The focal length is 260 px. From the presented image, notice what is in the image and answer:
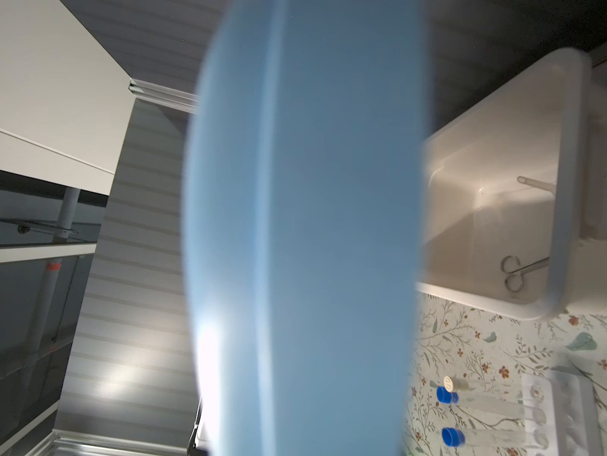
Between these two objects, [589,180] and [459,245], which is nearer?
[589,180]

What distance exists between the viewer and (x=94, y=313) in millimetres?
784

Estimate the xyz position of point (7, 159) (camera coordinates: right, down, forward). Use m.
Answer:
(-1.793, -0.391, 1.525)

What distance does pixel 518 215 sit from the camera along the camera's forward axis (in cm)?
42.4

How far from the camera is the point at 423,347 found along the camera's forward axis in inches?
23.86

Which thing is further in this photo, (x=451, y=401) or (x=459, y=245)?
(x=459, y=245)

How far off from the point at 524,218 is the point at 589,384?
217mm

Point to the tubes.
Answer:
[480,407]

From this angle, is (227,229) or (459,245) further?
(459,245)

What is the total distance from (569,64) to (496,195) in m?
0.30

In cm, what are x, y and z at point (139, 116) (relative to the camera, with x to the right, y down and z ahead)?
(-53.0, -33.7, 81.6)

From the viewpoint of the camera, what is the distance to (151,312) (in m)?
0.81

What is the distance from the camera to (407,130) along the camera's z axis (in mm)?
50

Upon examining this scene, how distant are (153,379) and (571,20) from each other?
3.902 feet

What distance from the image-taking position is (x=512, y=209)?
43.7 cm

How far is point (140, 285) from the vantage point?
802mm

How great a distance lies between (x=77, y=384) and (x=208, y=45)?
3.188 ft

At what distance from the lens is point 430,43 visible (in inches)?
17.18
